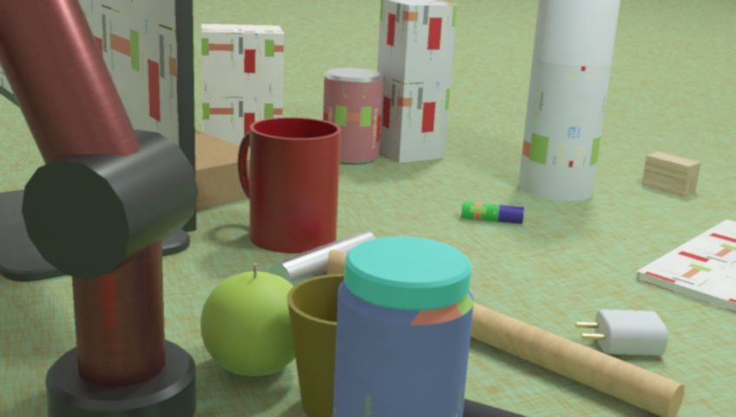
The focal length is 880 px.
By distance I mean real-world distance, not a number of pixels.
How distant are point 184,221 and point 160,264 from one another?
3.0 cm

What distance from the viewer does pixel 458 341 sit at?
436mm

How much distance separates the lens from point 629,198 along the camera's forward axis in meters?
1.026

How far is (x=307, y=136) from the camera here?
0.861m

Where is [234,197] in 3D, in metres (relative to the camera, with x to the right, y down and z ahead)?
(-0.144, -0.012, 0.945)

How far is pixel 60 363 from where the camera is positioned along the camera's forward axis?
21.20 inches

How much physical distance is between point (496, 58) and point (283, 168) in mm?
1243

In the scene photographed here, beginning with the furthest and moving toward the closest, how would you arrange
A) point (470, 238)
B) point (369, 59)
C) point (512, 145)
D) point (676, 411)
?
1. point (369, 59)
2. point (512, 145)
3. point (470, 238)
4. point (676, 411)

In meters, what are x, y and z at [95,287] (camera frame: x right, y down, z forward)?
(-0.154, 0.045, 0.495)

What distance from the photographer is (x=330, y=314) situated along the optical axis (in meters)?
0.584

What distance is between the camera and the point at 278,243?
0.813 metres

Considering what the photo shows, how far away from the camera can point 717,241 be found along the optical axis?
2.880ft

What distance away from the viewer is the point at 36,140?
48.2 cm

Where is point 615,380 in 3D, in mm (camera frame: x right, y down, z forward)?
(166, 115, 587)

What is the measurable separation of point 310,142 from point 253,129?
58 millimetres

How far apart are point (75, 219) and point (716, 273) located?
57.8 centimetres

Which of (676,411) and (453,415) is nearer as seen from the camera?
(453,415)

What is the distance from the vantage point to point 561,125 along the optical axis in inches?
38.51

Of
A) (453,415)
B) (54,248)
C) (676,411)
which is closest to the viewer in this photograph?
(453,415)

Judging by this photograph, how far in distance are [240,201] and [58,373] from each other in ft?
1.437

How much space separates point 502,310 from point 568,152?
0.324 meters

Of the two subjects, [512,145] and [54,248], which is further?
[512,145]
